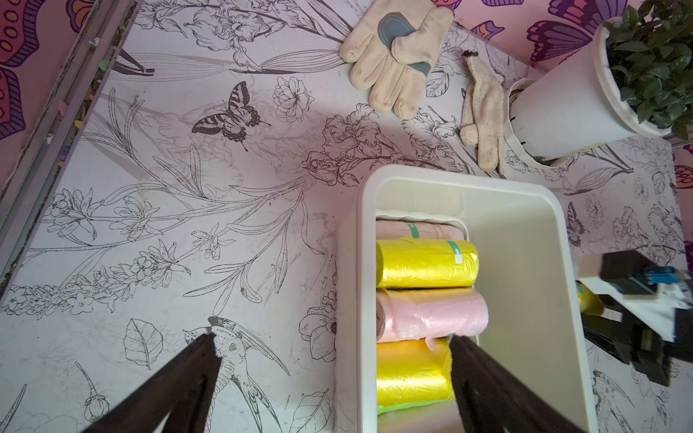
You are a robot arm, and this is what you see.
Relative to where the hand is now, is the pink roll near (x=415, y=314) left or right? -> right
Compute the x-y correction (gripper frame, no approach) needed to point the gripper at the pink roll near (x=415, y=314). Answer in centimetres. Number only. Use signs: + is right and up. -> (7.6, -9.8)
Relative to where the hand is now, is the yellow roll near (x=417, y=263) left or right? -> right
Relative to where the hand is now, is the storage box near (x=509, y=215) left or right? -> right
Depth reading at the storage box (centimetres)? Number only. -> 26.7
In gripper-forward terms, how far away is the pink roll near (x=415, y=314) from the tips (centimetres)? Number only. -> 10.3
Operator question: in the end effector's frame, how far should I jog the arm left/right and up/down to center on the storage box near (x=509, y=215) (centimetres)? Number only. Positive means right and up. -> (19.1, -3.5)
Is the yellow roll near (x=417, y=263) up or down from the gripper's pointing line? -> down
